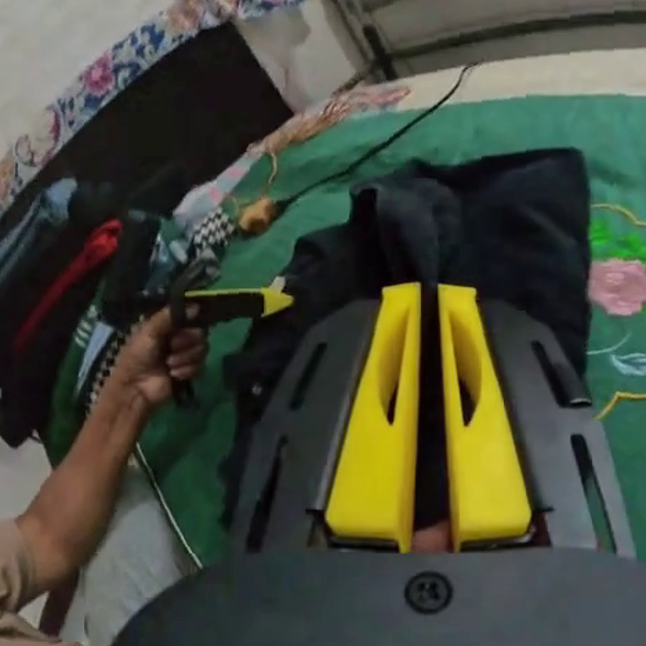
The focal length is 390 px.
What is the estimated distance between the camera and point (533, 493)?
0.186 feet

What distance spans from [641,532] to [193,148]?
44.13 inches

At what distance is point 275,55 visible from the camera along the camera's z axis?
3.465 feet

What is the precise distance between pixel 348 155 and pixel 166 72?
638 mm

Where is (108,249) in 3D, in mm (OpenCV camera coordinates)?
(-320, -99, 533)

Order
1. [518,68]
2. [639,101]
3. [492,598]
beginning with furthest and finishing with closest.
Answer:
[518,68], [639,101], [492,598]

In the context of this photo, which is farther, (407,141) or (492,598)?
(407,141)

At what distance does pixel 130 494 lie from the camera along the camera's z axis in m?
0.41

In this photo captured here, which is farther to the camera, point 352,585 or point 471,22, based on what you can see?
point 471,22

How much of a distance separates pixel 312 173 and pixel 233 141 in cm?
48.8

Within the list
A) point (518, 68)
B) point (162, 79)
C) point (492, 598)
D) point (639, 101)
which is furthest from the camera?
point (162, 79)

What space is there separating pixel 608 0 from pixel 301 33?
3.087 ft

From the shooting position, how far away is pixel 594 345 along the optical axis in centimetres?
21.6

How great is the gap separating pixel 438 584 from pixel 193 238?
0.64 meters

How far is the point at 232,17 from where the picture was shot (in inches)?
34.95

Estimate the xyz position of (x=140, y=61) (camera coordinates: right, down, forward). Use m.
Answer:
(-0.506, -0.622, 0.810)

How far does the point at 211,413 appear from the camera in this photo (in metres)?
0.43

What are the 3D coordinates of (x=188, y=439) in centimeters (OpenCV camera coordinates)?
(-16.1, 13.3, 44.0)

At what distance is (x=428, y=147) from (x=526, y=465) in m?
0.51

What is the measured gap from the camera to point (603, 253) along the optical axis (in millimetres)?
243

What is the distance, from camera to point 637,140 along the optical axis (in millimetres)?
264

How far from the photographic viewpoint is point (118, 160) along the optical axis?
0.87 meters
